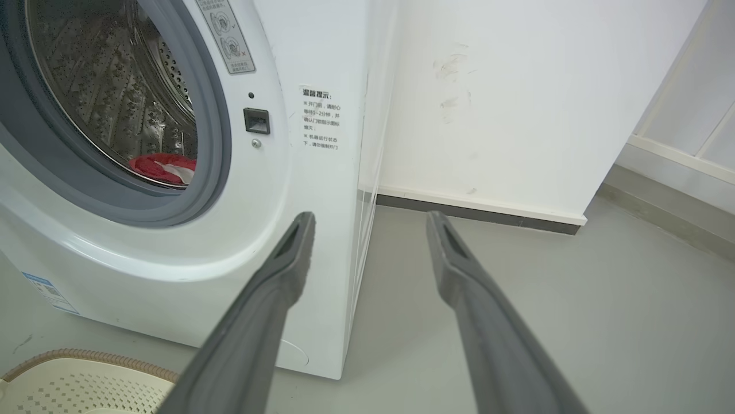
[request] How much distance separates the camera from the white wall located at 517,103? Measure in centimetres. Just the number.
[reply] 72.6
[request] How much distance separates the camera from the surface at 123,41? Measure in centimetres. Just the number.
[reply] 56.7
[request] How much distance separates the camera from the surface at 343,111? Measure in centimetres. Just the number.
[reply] 21.9
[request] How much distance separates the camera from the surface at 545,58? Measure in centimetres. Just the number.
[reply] 65.6
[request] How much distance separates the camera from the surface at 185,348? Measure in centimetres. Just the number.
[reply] 53.4
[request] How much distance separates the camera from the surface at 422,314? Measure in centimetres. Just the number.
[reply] 65.4
